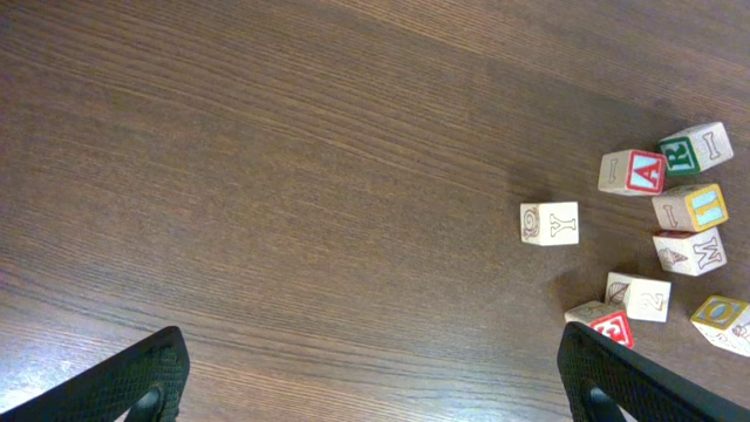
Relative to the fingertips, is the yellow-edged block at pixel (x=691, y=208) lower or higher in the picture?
higher
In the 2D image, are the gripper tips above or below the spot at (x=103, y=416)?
above
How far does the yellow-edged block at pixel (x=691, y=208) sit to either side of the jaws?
right: 23.9 cm
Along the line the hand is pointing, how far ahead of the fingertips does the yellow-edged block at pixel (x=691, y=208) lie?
18.7 cm
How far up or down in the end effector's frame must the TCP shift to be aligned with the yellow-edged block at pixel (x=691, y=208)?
down: 5.1 cm
